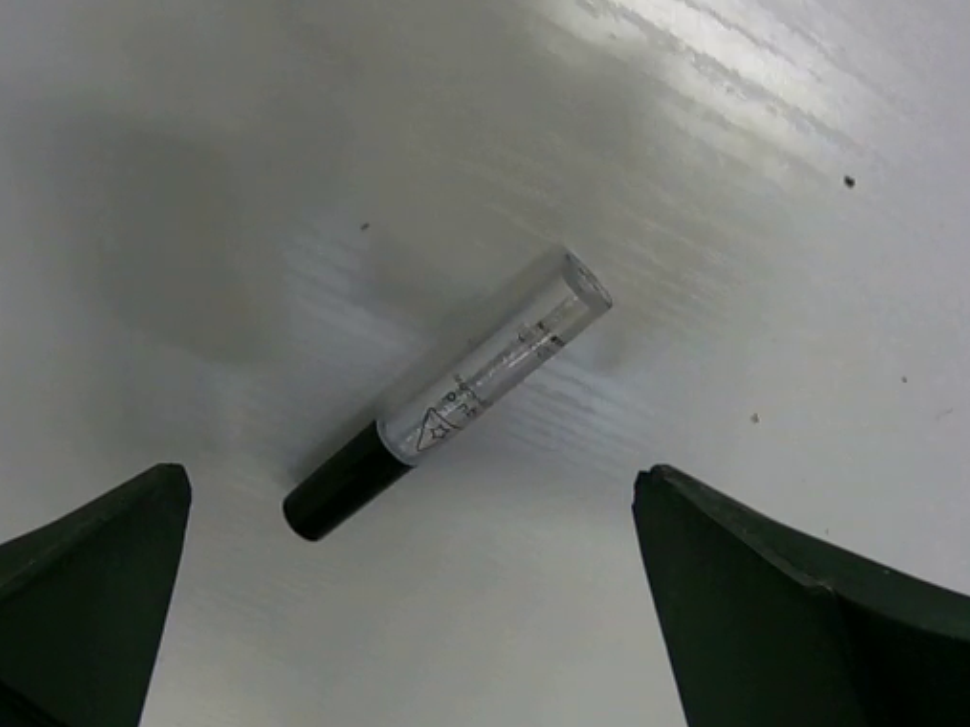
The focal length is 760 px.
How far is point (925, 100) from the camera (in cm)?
13.4
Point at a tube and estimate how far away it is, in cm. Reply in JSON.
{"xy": [555, 297], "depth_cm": 14.9}
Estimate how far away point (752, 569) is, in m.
0.10
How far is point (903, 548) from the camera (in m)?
0.19
